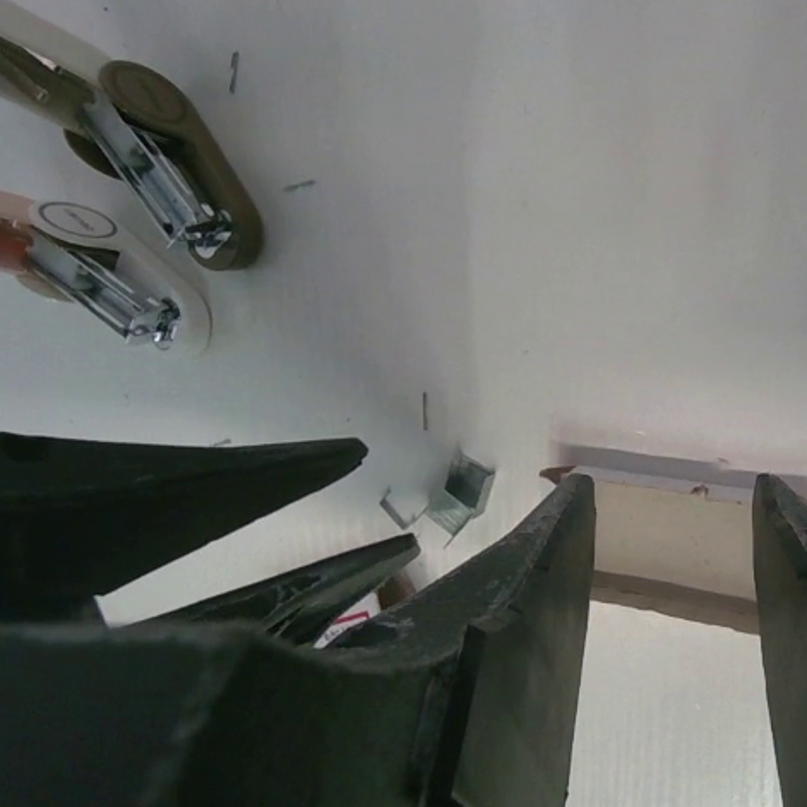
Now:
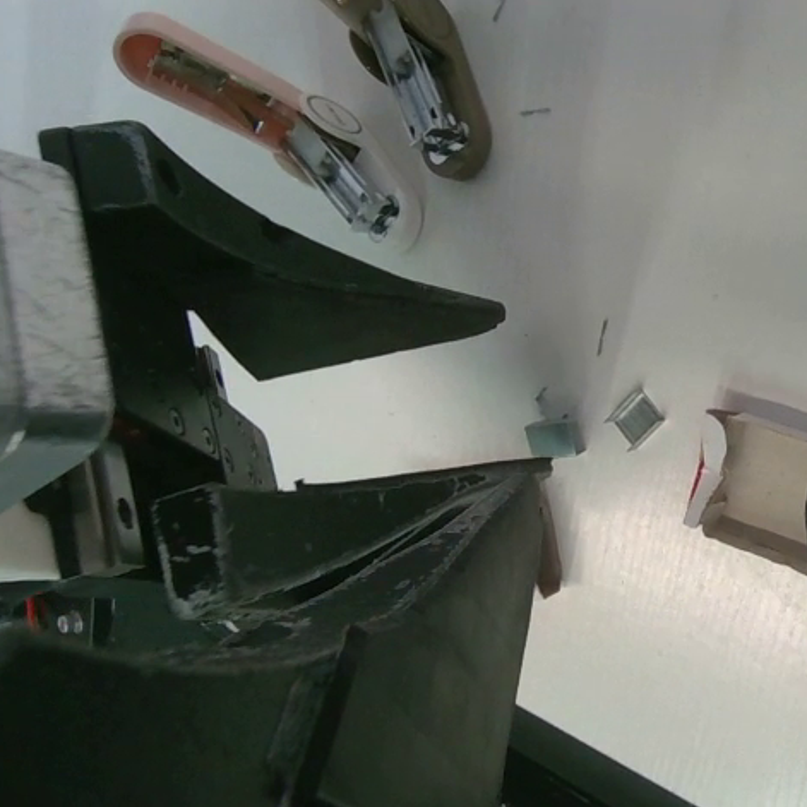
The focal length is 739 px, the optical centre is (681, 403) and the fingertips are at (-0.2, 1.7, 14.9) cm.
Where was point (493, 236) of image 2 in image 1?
[291, 324]
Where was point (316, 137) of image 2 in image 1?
[60, 250]
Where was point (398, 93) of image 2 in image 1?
[140, 189]
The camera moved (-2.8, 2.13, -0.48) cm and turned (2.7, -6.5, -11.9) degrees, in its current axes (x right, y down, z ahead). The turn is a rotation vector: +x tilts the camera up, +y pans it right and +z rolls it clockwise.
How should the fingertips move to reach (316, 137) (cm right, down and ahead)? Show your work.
Match in image 1: (60, 250)
Lens distortion: small
Without the rotation = (60, 250) rotated by (-2.7, 6.5, 11.9) degrees = (233, 191)
Shift in x = 233 - 316 = -83 px
Pixels from centre = 233 - 681 = -448 px
Depth = (focal length * move right - pixels from centre * move ahead) / shift = (739 * (-2.8) - (-448) * (-0.48)) / (-83) = (-2069.2 - 215.04) / (-83) = -2284.24 / (-83) = 27.5 cm
Right of the camera ~ -13.8 cm
Down from the camera ~ -10.0 cm
From the fingertips = (right, down, depth) - fingertips = (-13.8, -10.0, 27.5) - (-0.2, 1.7, 14.9) = (-13.6, -11.7, 12.6) cm
Is that point where the fingertips would close? no
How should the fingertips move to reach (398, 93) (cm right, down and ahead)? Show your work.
Match in image 1: (140, 189)
Lens distortion: small
Without the rotation = (140, 189) rotated by (-2.7, 6.5, 11.9) degrees = (312, 150)
Shift in x = 312 - 398 = -86 px
Pixels from centre = 312 - 681 = -369 px
Depth = (focal length * move right - pixels from centre * move ahead) / shift = (739 * (-2.8) - (-369) * (-0.48)) / (-86) = (-2069.2 - 177.12) / (-86) = -2246.32 / (-86) = 26.1 cm
Right of the camera = (x - centre x) * depth / focal length = (398 - 681) * 26.1 / 739 = -10.0 cm
Down from the camera = (y - centre y) * depth / focal length = (93 - 403) * 26.1 / 739 = -10.9 cm
From the fingertips = (right, down, depth) - fingertips = (-10.0, -10.9, 26.1) - (-0.2, 1.7, 14.9) = (-9.8, -12.6, 11.2) cm
Is that point where the fingertips would close? no
